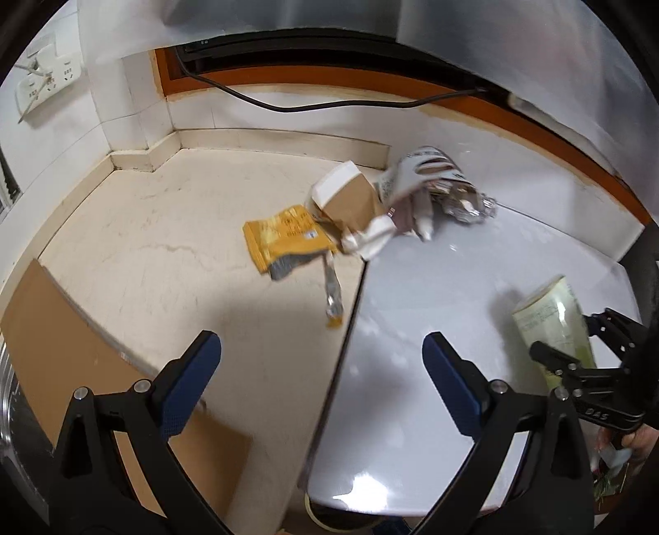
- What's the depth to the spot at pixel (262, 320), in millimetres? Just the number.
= 206
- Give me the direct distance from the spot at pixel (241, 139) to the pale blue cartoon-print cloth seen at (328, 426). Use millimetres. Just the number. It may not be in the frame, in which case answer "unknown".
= unknown
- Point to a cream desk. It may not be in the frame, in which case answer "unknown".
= (144, 246)
